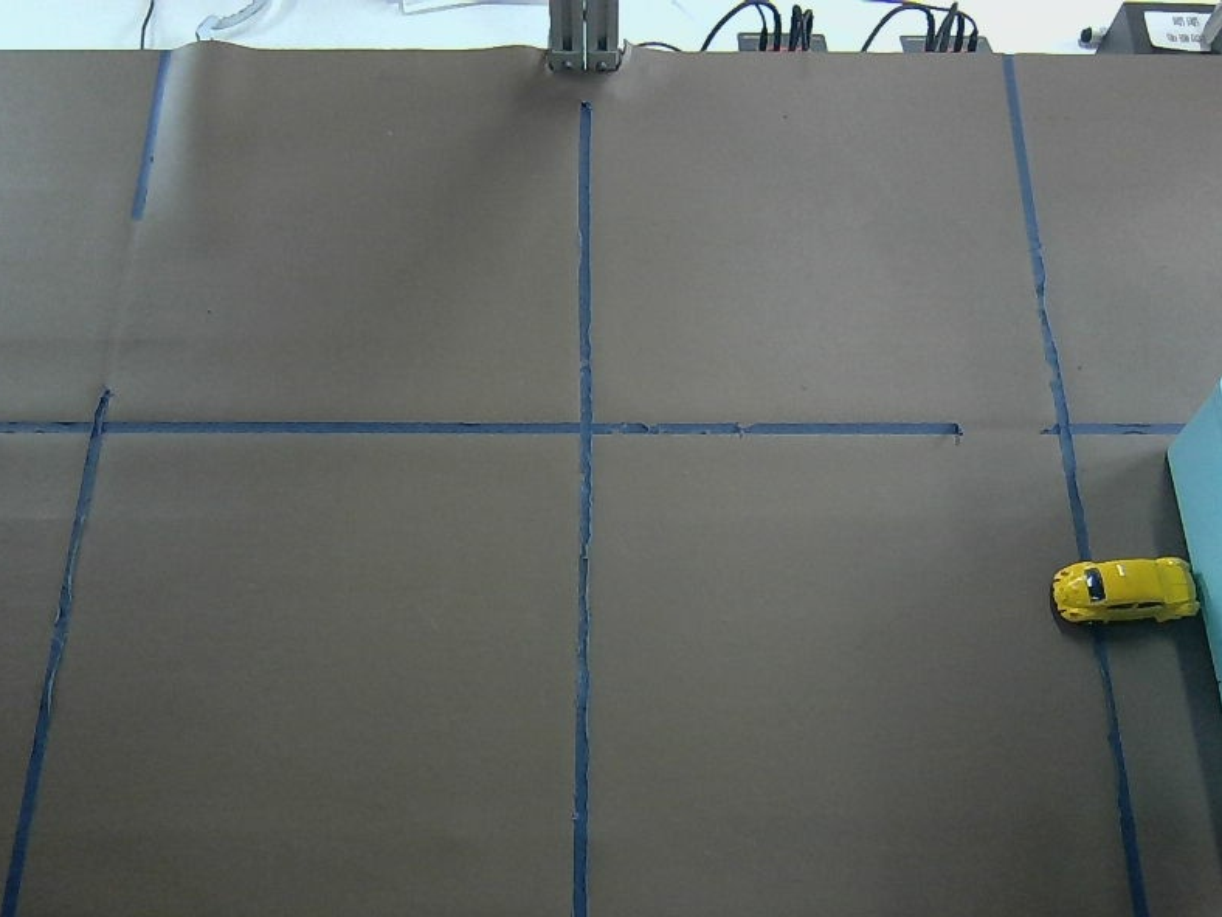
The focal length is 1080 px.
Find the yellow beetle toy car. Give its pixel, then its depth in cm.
(1101, 590), 81.1 cm
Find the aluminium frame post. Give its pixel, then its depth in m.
(582, 34), 0.993 m
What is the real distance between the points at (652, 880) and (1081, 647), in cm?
37.5
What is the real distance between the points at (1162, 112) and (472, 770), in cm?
87.6
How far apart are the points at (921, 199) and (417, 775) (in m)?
0.670
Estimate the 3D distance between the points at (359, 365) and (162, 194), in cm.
25.7
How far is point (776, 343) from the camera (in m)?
0.930
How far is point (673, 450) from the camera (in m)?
0.894
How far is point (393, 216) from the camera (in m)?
0.973
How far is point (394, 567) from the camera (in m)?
0.855
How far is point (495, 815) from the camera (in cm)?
78.5
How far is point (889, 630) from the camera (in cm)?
83.5
